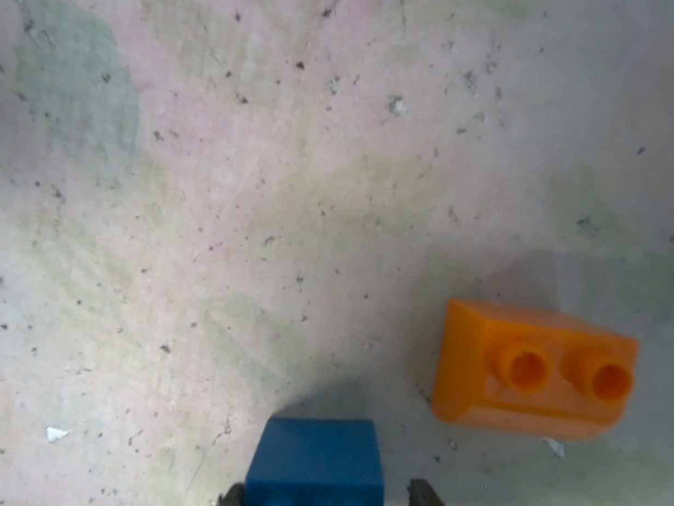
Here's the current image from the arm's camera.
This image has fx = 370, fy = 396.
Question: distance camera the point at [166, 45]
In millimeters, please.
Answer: 104 mm

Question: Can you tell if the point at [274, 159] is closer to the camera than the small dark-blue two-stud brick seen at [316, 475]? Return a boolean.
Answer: False

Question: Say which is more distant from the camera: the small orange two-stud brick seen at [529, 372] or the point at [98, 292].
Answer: The point at [98, 292]

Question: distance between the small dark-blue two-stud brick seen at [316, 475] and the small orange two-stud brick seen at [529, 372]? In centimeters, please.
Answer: 5.0 cm

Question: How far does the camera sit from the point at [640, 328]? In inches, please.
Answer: 4.2 in

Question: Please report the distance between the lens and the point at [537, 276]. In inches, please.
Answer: 4.2 in

